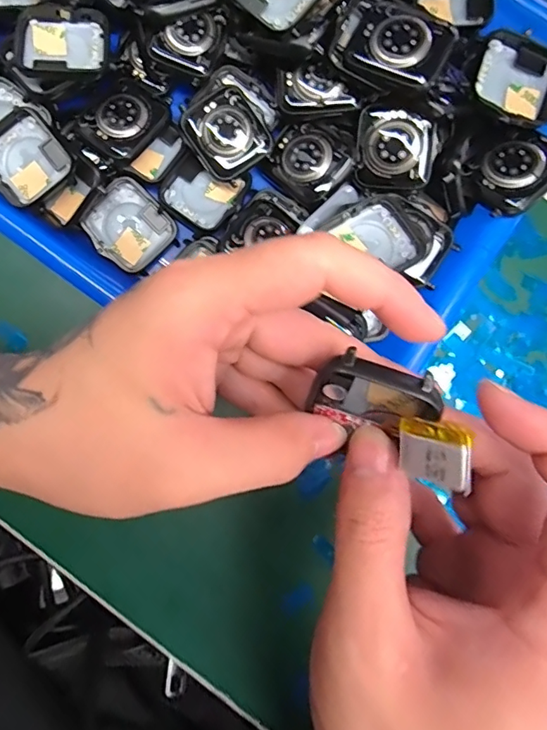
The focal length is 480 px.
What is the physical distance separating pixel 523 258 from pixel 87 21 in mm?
256

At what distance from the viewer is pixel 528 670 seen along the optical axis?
0.155m

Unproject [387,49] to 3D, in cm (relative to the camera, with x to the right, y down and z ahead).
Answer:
(5.0, -14.3, 19.5)

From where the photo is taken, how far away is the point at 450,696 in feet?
0.525

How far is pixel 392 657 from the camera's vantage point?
0.165 meters

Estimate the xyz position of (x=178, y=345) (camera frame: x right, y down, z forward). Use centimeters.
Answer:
(-2.8, -0.9, 13.7)

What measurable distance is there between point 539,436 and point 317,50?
175 millimetres

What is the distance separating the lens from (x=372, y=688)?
0.164m

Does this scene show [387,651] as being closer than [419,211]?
Yes

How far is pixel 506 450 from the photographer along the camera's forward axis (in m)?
0.186

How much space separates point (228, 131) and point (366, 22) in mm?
79

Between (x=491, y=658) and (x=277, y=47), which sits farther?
(x=277, y=47)

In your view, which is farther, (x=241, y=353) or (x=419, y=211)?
(x=419, y=211)

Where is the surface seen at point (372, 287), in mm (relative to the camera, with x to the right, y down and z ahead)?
(27, -26, 140)

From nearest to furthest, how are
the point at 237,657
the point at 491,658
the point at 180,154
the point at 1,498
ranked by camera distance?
the point at 491,658 < the point at 180,154 < the point at 1,498 < the point at 237,657

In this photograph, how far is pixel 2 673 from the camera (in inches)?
11.58

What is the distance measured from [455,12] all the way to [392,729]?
0.282 metres

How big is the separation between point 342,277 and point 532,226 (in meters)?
0.183

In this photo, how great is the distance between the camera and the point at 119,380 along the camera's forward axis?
13.7 cm

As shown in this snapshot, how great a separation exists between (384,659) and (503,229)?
0.182m

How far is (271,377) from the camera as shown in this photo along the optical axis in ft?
0.608

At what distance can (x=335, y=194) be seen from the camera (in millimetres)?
222

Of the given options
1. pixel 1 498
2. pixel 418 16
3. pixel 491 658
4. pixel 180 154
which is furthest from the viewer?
pixel 1 498
